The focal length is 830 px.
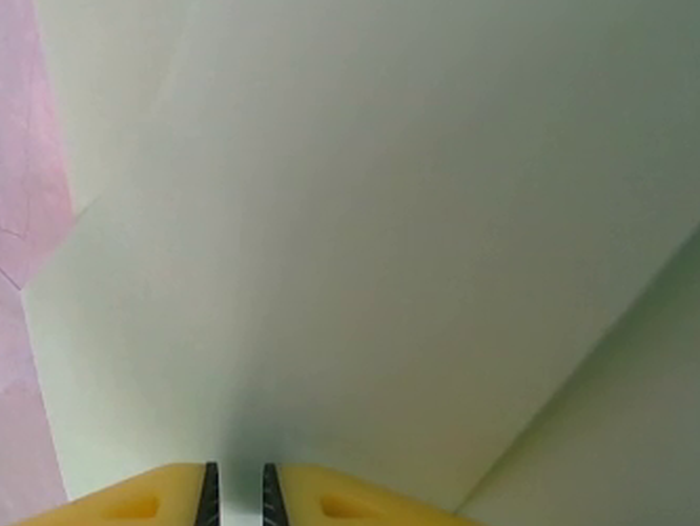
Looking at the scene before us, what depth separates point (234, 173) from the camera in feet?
0.25

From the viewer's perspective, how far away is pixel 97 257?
0.10m

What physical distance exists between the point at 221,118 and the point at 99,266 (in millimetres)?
36

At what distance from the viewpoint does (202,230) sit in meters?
0.08

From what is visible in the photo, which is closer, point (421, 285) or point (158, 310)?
point (421, 285)

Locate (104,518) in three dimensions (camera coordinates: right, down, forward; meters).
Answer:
(-0.023, 0.023, 0.075)

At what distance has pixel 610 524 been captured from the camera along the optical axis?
0.221ft

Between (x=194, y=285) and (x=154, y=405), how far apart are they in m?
0.03

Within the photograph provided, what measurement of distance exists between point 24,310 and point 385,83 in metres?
0.09

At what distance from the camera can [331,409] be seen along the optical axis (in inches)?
3.28

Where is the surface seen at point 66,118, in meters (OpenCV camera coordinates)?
(-0.034, -0.017, 0.094)

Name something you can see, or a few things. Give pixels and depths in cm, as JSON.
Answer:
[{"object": "paper", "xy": [450, 64], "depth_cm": 5.8}]

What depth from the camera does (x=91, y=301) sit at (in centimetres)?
10.8

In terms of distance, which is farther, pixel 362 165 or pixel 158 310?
pixel 158 310

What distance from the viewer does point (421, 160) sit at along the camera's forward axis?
0.209ft

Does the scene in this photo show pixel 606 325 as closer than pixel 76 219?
Yes

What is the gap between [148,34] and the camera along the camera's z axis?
77mm

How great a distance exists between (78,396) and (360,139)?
7.9 cm
